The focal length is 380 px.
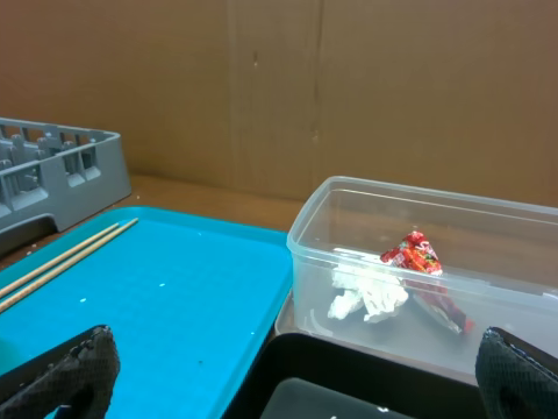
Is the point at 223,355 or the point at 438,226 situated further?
the point at 438,226

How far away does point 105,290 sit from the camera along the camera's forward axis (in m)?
0.411

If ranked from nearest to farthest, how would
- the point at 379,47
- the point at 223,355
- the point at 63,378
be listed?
the point at 63,378 < the point at 223,355 < the point at 379,47

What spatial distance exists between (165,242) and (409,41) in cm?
42.6

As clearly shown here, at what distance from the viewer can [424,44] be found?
0.497 m

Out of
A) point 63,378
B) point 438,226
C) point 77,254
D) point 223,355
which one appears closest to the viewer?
point 63,378

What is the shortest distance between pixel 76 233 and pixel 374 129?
0.442m

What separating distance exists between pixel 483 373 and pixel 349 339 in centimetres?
26.0

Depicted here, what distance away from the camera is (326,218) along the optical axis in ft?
1.431

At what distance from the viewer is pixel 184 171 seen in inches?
28.51

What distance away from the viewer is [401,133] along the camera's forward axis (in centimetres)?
55.5

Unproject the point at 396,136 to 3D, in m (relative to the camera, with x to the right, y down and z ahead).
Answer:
(0.178, -0.109, 0.559)

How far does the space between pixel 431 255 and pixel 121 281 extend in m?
0.343

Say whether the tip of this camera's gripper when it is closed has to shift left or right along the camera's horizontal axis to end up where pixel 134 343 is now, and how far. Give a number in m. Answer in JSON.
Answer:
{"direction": "left", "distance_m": 0.133}

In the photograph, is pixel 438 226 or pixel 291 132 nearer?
pixel 438 226

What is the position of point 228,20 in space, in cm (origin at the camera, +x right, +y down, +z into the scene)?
(-7.6, -28.9, 57.6)

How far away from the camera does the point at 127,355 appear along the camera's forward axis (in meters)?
0.331

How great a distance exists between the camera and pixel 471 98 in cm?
50.3

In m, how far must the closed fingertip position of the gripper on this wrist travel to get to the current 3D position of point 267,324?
0.285

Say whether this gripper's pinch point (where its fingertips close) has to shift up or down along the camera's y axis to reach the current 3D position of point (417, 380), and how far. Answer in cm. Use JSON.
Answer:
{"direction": "down", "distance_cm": 9.1}

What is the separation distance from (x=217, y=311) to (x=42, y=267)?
21.8cm

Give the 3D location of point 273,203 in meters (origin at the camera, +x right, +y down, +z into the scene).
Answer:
(-0.008, -0.011, 0.648)

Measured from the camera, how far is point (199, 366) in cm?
32.3

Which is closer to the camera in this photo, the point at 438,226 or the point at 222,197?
the point at 438,226

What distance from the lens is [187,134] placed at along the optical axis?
686 millimetres

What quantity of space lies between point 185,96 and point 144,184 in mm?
181

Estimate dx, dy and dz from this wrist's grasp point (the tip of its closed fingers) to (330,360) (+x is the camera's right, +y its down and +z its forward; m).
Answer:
(0.037, 0.084, 0.200)
